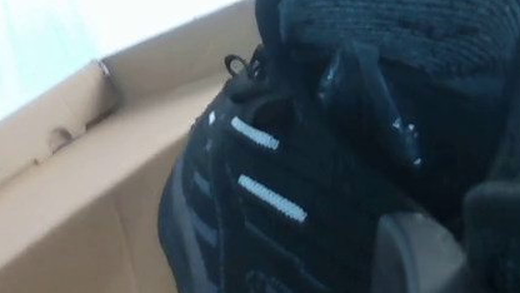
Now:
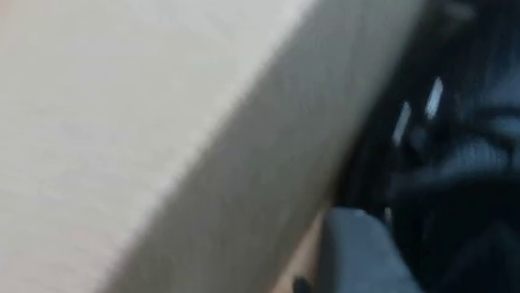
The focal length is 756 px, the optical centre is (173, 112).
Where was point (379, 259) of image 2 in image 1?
on the gripper
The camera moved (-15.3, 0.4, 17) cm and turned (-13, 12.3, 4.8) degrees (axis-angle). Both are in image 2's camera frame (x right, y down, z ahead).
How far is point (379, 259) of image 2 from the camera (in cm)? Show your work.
Same point in image 1: it moves with the camera, so can't triangulate
Depth ~ 9.3 cm
